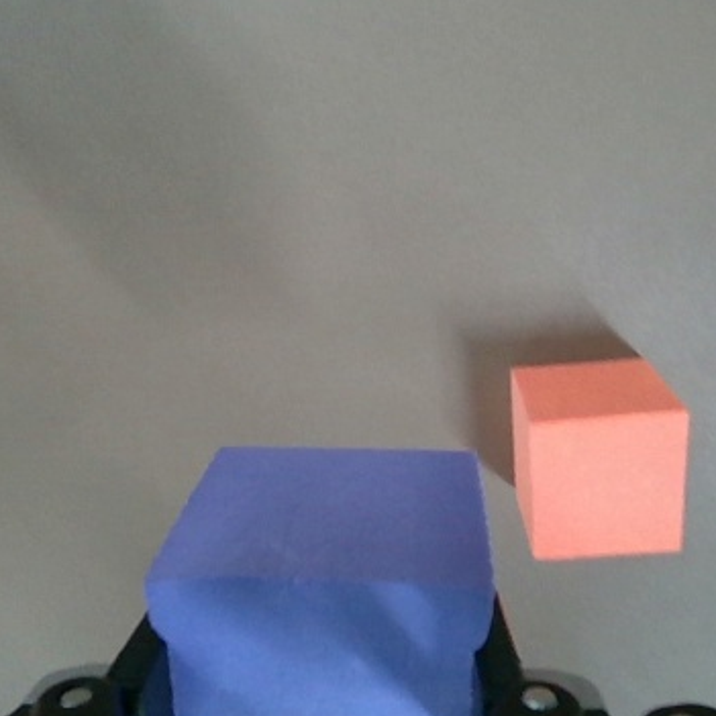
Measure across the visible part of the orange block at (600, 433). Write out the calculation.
Physical size ≈ 8.2 cm
Edge pixels: (597, 363), (607, 556)
Size in the image = √((607 - 597)² + (556 - 363)²) = 193 px
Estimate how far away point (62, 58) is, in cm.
31.9
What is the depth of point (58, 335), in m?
0.357
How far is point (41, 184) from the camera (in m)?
0.335
